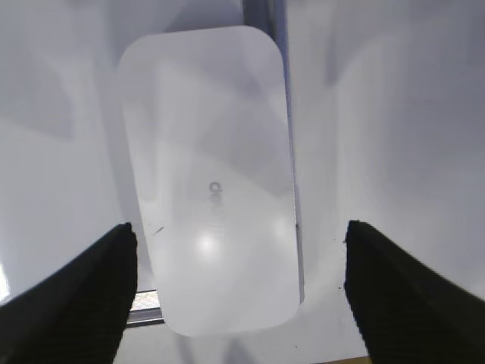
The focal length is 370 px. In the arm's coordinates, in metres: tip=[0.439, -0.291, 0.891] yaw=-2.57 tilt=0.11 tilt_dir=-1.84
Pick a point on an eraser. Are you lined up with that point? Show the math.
Eraser: pixel (211, 177)
Going straight down, the gripper lands at: (232, 202)
Gap right in the picture ≈ -0.008 m
Gap up in the picture ≈ 0.010 m
Picture right, in the arm's axes = (cos(yaw), sin(yaw)) = (cos(-2.57), sin(-2.57)) = (-0.841, -0.541)
Picture up, in the arm's axes = (-sin(yaw), cos(yaw)) = (0.541, -0.841)
Move = gap right * picture right + gap up * picture up = -0.008 * (-0.841, -0.541) + 0.010 * (0.541, -0.841) = (0.012, -0.004) m
Goal = tip + move = (0.439, -0.291) + (0.012, -0.004) = (0.451, -0.295) m
Length of the move = sqrt(0.012^2 + (-0.004)^2) = 0.013 m
Lined up (within 0.02 m)? 0.013 < 0.02, so yes
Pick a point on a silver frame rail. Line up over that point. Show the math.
Silver frame rail: pixel (261, 14)
Going straight down, the gripper lands at: (232, 202)
Gap right in the picture ≈ 0.017 m
Gap up in the picture ≈ 0.072 m
Picture right, in the arm's axes = (cos(yaw), sin(yaw)) = (cos(-2.57), sin(-2.57)) = (-0.841, -0.541)
Picture up, in the arm's axes = (-sin(yaw), cos(yaw)) = (0.541, -0.841)
Move = gap right * picture right + gap up * picture up = 0.017 * (-0.841, -0.541) + 0.072 * (0.541, -0.841) = (0.025, -0.070) m
Goal = tip + move = (0.439, -0.291) + (0.025, -0.070) = (0.464, -0.361) m
Length of the move = sqrt(0.025^2 + (-0.070)^2) = 0.074 m
Lined up before the move (within 0.02 m)? 0.074 >= 0.02, so no
